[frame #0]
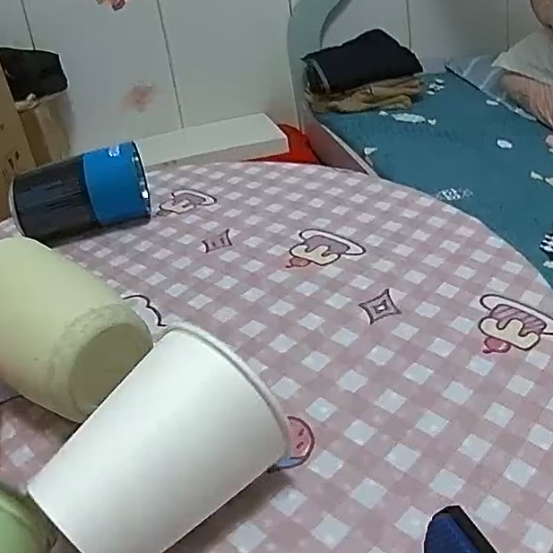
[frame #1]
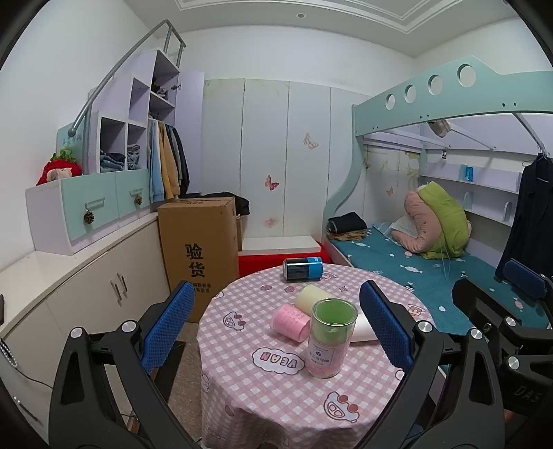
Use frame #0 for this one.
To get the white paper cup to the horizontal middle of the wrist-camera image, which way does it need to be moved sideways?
right
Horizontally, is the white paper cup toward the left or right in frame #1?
right
